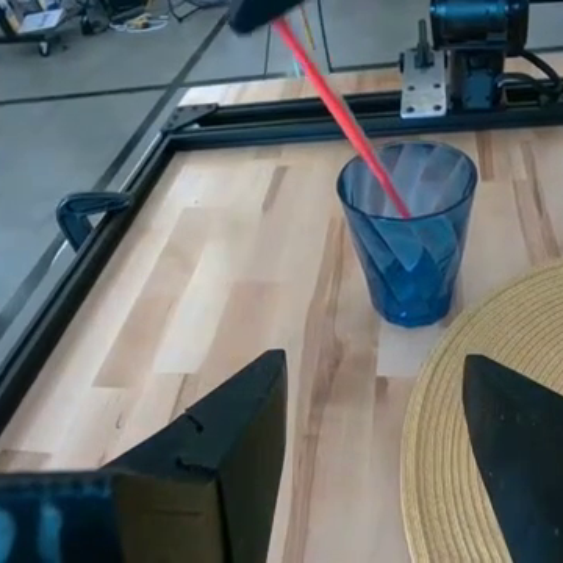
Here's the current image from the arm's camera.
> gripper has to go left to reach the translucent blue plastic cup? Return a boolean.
false
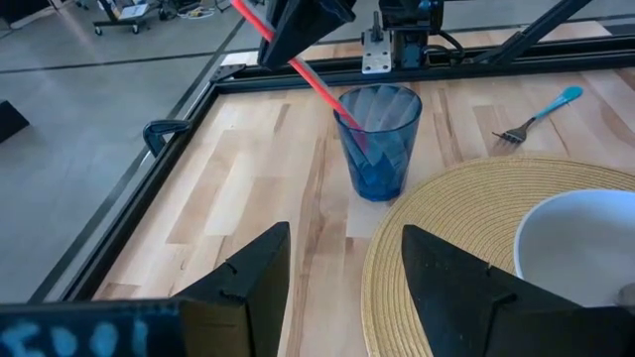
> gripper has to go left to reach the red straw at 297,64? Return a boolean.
true
